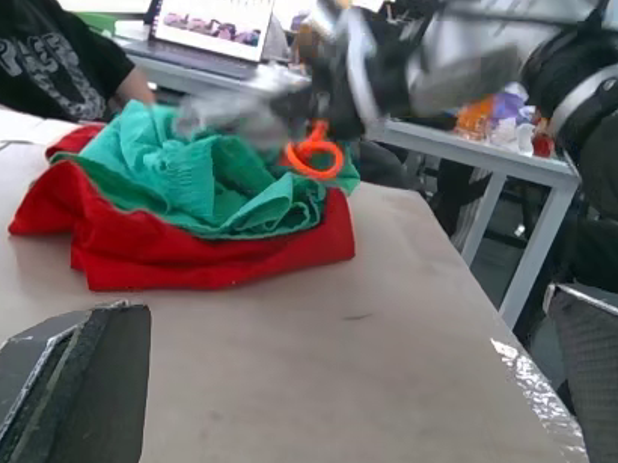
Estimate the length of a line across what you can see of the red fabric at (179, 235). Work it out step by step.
Physical span ~ 22.8 cm
Endpoints: (13, 218), (353, 254)
Apparent span = sqrt((353 - 13)**2 + (254 - 218)**2) = 342 px
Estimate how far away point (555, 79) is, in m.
0.343
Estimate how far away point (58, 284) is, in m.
0.326
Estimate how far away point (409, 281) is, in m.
0.428
